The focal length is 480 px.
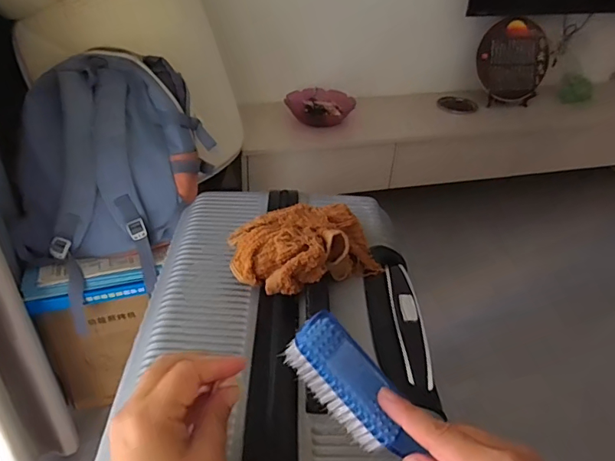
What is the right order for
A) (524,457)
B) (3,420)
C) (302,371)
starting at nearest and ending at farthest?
(524,457) < (302,371) < (3,420)

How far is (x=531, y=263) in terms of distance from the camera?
1.693m

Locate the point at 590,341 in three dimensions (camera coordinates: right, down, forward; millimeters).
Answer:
(916, 362, 1586)

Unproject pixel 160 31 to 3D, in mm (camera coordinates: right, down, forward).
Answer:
(-352, -475, 1142)

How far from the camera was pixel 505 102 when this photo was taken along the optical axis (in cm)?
170.0

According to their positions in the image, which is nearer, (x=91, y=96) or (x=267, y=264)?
(x=267, y=264)

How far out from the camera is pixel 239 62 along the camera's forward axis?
1.684m

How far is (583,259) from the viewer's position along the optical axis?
1.642 m

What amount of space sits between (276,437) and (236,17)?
1.537m

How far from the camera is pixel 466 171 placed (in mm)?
1766

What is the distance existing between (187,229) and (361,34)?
145.0 centimetres

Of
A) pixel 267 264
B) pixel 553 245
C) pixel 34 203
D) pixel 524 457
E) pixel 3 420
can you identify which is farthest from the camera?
pixel 553 245

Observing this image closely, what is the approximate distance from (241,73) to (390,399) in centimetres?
158.1

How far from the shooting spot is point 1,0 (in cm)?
94.9

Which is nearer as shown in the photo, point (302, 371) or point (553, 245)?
point (302, 371)

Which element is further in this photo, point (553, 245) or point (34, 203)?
point (553, 245)

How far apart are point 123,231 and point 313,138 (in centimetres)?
80.5

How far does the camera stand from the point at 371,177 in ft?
5.292

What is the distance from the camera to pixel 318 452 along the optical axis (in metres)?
0.351

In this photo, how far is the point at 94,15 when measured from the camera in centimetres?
104.4

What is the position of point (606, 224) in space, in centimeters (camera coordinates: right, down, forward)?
(105.7, -2.0, 172.8)

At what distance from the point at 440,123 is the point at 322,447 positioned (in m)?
1.552

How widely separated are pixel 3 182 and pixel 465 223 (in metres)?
1.445
